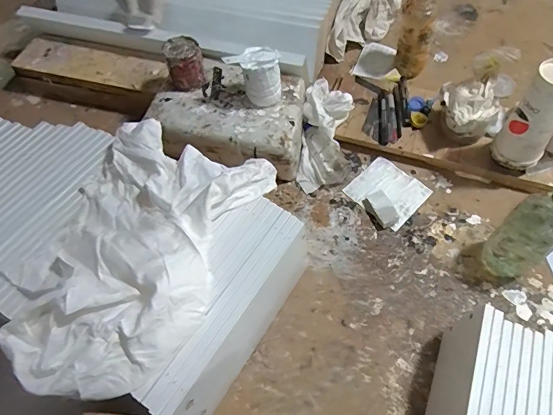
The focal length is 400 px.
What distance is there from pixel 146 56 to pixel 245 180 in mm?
471

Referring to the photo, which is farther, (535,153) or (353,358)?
(535,153)

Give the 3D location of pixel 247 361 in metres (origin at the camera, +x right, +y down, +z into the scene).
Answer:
(-0.041, 0.220, 0.585)

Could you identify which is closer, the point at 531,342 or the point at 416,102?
the point at 531,342

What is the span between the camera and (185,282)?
0.477 meters

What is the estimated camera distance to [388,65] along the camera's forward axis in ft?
3.019

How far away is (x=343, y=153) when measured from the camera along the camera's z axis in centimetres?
79.1

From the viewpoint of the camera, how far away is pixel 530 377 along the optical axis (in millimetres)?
450

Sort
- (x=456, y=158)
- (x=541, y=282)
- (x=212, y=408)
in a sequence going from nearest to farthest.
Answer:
(x=212, y=408) → (x=541, y=282) → (x=456, y=158)

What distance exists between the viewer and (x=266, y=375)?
58.2 centimetres

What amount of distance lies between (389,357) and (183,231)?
35.2cm

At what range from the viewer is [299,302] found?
639 millimetres

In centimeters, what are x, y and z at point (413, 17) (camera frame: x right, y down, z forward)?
(27.3, -37.9, 78.6)

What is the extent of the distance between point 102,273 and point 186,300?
106 millimetres

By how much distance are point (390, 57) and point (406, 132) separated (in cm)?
25.7

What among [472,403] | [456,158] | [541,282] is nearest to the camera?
[472,403]

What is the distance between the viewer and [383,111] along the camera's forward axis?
79.7cm

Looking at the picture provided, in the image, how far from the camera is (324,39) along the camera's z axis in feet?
2.831

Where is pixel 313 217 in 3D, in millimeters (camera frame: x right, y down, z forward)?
(68, 17, 726)

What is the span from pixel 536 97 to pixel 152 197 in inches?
23.32

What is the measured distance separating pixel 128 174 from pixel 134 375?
278mm

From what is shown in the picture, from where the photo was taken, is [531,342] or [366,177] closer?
[531,342]

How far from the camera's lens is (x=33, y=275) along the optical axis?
538mm
